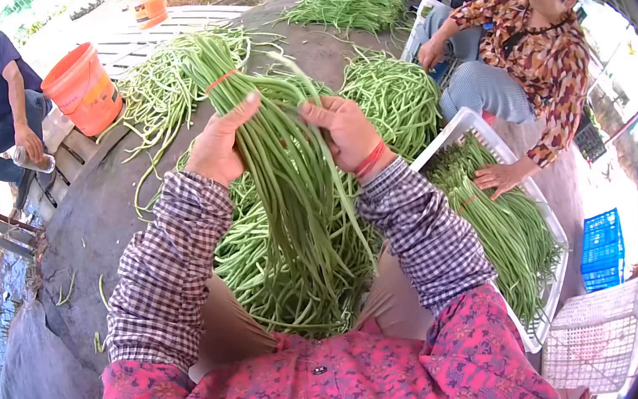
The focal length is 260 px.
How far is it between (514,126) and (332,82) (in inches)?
44.52

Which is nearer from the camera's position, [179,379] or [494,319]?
[179,379]

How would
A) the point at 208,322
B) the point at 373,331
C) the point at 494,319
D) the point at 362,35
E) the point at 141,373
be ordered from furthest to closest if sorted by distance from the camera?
the point at 362,35 → the point at 373,331 → the point at 208,322 → the point at 494,319 → the point at 141,373

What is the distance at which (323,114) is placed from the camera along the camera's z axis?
28.4cm

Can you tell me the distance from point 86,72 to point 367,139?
1071 millimetres

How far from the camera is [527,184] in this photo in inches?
24.06

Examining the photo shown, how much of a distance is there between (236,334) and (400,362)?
0.233 m

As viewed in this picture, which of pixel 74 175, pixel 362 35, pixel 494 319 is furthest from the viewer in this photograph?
pixel 362 35

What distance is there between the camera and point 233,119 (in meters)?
0.257

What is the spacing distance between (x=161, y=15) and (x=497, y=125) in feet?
7.740

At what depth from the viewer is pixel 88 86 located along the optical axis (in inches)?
25.06

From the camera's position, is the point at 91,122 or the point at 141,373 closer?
the point at 141,373

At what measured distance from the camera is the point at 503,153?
0.635 metres

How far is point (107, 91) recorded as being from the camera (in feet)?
2.501

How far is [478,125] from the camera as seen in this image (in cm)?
65.4

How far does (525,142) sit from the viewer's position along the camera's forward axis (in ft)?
4.147

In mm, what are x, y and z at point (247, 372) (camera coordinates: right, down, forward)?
(-75, 200, 240)

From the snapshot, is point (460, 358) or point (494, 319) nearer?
point (460, 358)

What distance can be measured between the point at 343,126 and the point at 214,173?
0.155 meters

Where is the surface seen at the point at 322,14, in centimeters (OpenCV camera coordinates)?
(5.2, -104.3, 118.4)

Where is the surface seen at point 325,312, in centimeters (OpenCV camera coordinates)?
(1.9, 25.4, 53.9)

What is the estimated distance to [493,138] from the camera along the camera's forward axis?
64.2 cm

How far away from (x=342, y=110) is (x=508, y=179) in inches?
24.44
